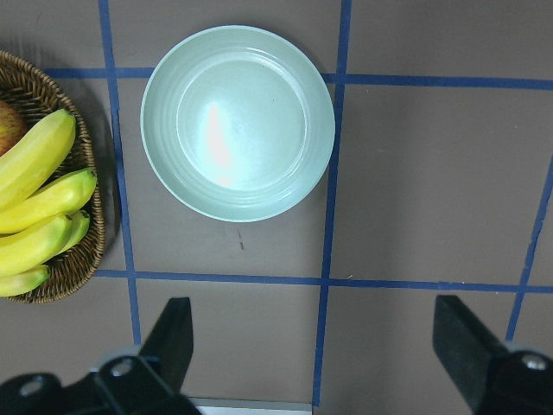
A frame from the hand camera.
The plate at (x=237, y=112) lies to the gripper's left.
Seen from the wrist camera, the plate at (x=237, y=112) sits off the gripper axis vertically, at 79mm up.
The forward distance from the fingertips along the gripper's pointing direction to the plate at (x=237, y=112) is 283mm.
